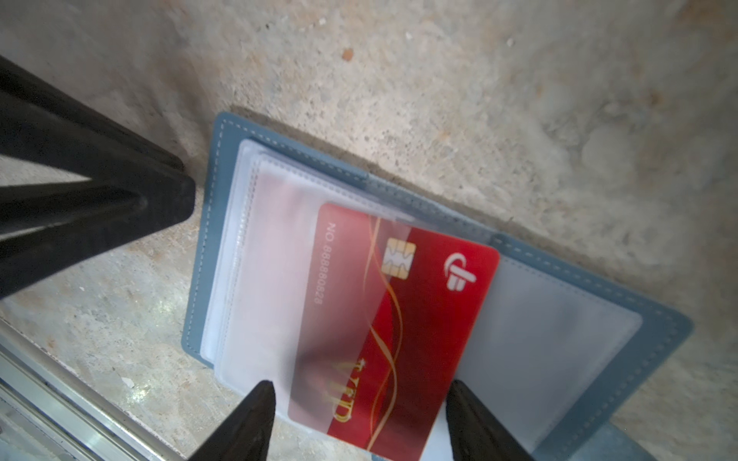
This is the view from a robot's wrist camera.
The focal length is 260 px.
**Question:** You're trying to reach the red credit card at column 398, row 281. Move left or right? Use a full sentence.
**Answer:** The red credit card at column 398, row 281 lies to the gripper's right.

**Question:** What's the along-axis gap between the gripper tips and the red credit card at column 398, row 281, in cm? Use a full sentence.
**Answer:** Only counting the approach direction, the red credit card at column 398, row 281 is forward of the fingertip plane by 0.6 centimetres.

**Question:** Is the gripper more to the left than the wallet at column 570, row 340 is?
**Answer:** Yes.

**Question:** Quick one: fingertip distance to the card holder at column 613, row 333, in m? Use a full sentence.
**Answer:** From the end effector fingertips to the card holder at column 613, row 333 it is 0.087 metres.

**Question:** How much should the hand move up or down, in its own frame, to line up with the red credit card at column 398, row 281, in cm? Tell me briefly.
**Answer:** Shift 4.3 centimetres up.

